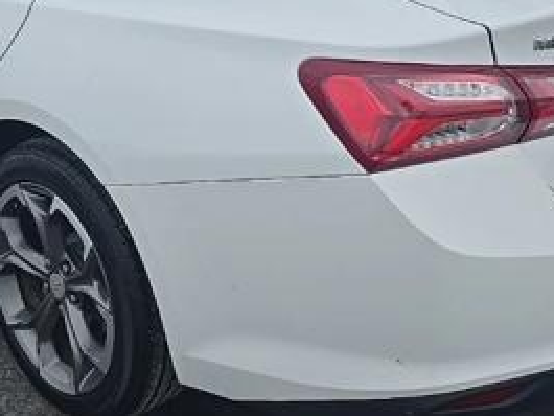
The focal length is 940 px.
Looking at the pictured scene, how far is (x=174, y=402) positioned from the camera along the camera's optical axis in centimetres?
256

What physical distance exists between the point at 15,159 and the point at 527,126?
1.25m

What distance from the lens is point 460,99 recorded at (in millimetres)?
1654

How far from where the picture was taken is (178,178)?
73.8 inches

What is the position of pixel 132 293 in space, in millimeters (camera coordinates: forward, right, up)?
(2089, -320, -189)

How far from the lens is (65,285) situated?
2322mm

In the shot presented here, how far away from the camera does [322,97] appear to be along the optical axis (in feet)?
5.53

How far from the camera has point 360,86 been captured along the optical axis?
5.46 ft

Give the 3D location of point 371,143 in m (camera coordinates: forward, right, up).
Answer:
(1.65, 0.16, 0.11)

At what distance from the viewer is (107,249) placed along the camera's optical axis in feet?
6.89

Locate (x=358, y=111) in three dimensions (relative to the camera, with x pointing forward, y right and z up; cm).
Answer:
(166, 14, 17)

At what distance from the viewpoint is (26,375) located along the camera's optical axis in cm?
259

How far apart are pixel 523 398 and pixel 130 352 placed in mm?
868

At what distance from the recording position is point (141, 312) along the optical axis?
2104 mm

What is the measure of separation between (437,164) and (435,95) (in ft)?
0.40

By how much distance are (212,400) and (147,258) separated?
0.70 meters
